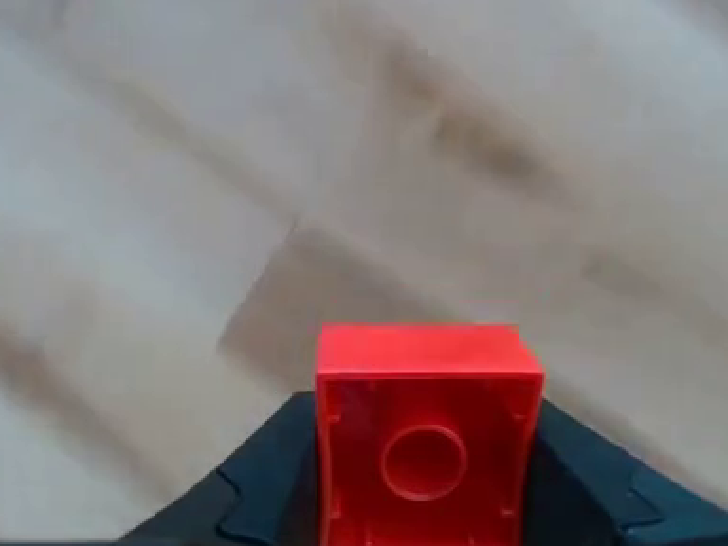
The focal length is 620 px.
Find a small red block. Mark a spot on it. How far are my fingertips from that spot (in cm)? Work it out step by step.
Where the fingertips would meet: pixel (409, 417), depth: about 10.9 cm
Small red block: pixel (427, 387), depth: about 8.4 cm
Ahead = object depth - fingertip depth = 8.4 - 10.9 = -2.5 cm
Right of the fingertips: about 0.0 cm
Down from the fingertips: about -0.8 cm
Total distance = sqrt(ahead^2 + right^2 + down^2) = sqrt((-2.5)^2 + 0.0^2 + (-0.8)^2) = 2.6 cm
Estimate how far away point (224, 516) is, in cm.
6.3
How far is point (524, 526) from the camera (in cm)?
8.6
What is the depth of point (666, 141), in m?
0.15
